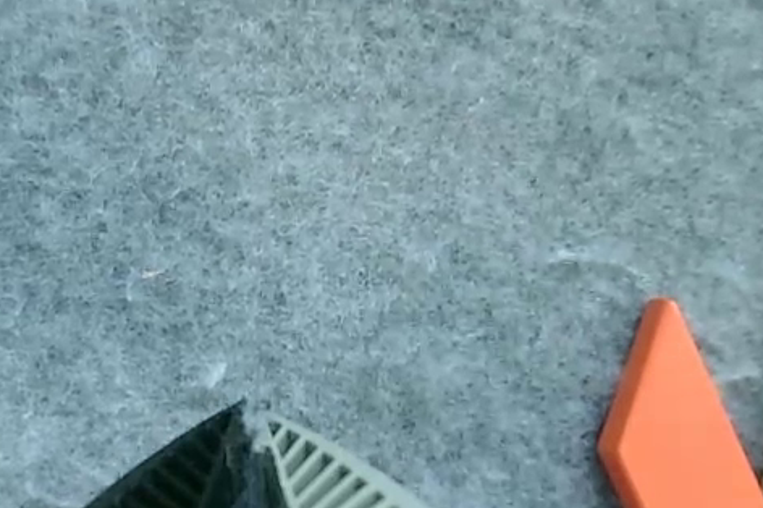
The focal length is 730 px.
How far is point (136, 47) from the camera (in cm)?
15.8
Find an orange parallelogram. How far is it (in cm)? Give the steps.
Pixel: (682, 478)
Opposite edges: (625, 505), (743, 454)
Size in pixels = sqrt((743 - 625)^2 + (505 - 454)^2) = 129 px
True size: about 2.6 cm
Depth = focal length * true size / size in pixels = 730 * 2.6 / 129 = 14.7 cm
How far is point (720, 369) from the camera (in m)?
0.158
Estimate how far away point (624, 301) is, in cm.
15.8
